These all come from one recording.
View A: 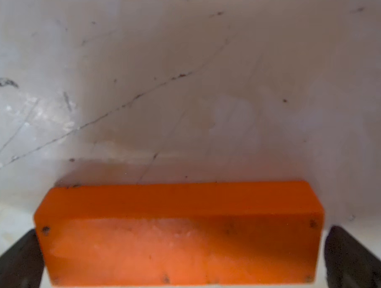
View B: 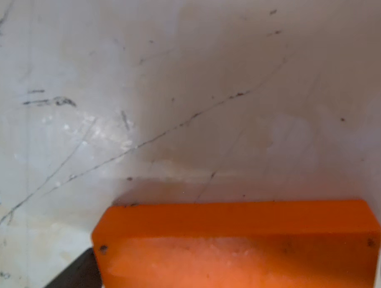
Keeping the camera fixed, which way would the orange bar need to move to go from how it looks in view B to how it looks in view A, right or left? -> left
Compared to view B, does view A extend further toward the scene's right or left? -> right
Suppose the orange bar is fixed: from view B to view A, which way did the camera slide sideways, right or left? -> right
